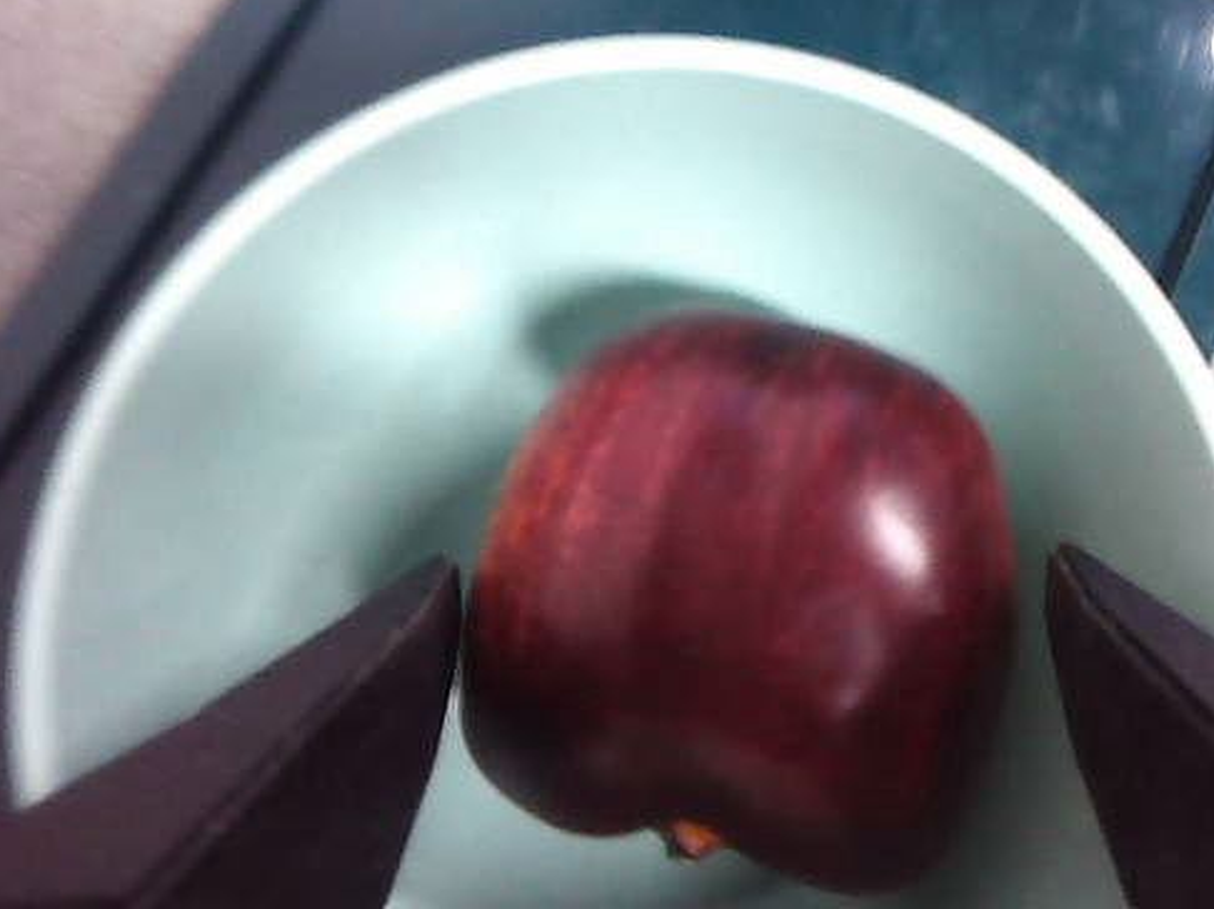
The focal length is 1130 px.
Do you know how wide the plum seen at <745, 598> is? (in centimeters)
The physical width of the plum seen at <745, 598> comes out to 5.4cm.
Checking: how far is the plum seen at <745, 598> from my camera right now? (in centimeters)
Seen from the camera, the plum seen at <745, 598> lies at a depth of 10.4cm.
